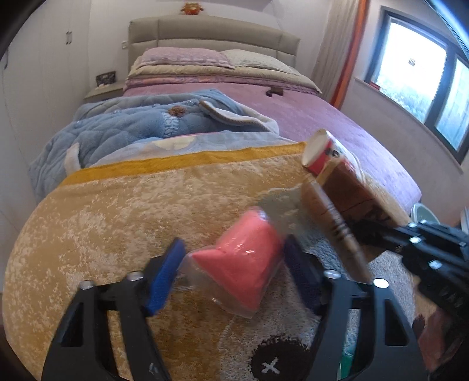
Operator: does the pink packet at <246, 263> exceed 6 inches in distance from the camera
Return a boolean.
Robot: false
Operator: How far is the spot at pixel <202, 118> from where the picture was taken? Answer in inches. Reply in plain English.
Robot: The spot at pixel <202, 118> appears at a camera distance of 15.7 inches.
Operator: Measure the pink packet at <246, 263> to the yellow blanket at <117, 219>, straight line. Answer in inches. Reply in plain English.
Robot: Going straight from the pink packet at <246, 263> to the yellow blanket at <117, 219> covers 4.1 inches.
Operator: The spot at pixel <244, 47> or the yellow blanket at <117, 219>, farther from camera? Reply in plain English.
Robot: In terms of distance to the camera, between the spot at pixel <244, 47> and the yellow blanket at <117, 219> the larger belongs to the spot at pixel <244, 47>.
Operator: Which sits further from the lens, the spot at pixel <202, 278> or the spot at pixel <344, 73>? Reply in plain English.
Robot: Ranking the spot at pixel <344, 73> and the spot at pixel <202, 278> by depth, the farther comes out as the spot at pixel <344, 73>.
